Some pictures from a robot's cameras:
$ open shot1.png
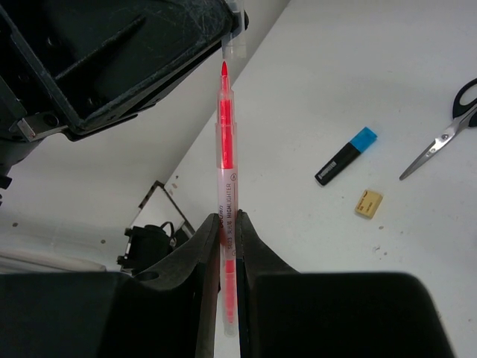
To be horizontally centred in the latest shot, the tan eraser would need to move left.
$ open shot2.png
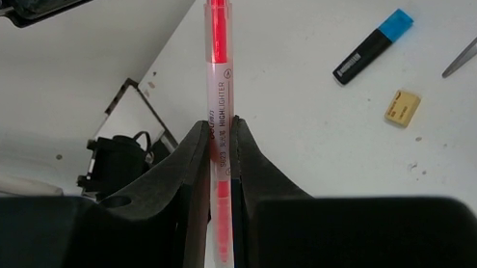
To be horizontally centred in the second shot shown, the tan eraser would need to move left.
